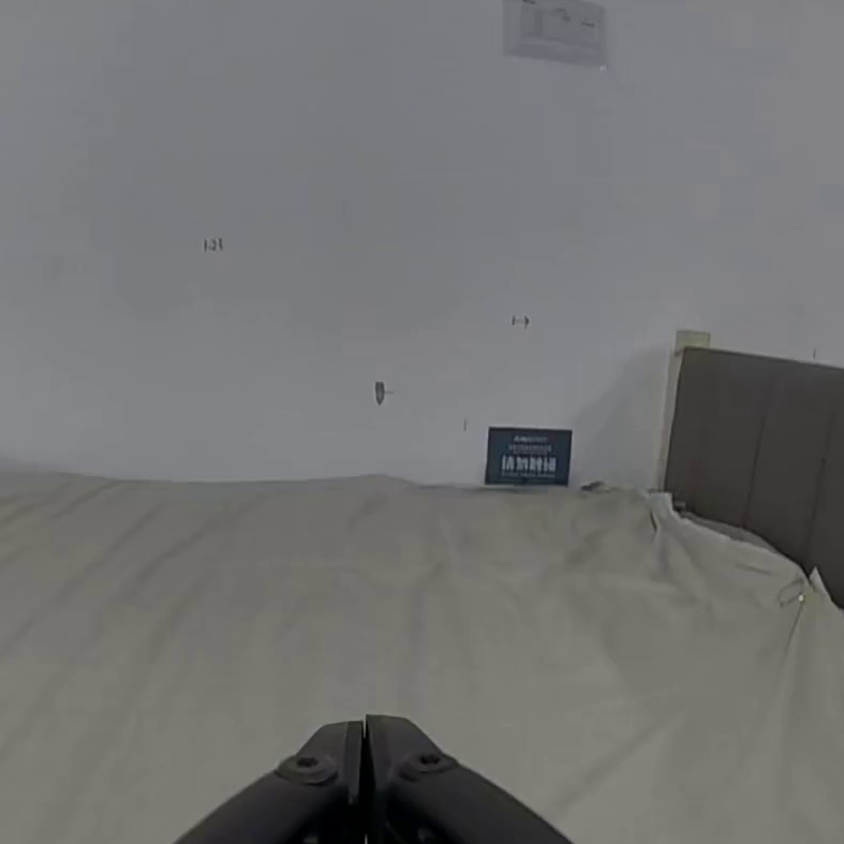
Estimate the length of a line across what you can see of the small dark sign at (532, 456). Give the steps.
Physical size ≈ 17.8 cm
Edge pixels: (486, 455), (570, 457)
Size in the image = sqrt((570 - 486)^2 + (457 - 455)^2) = 84 px
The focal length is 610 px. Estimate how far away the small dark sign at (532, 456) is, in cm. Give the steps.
Distance = focal length * physical size / size in the image = 610 * 17.8 / 84 = 129.3 cm
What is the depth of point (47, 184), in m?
1.074
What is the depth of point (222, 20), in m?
1.003
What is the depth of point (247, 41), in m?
1.017
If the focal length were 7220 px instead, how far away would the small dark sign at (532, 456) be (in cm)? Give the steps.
Distance = focal length * physical size / size in the image = 7220 * 17.8 / 84 = 1530.0 cm
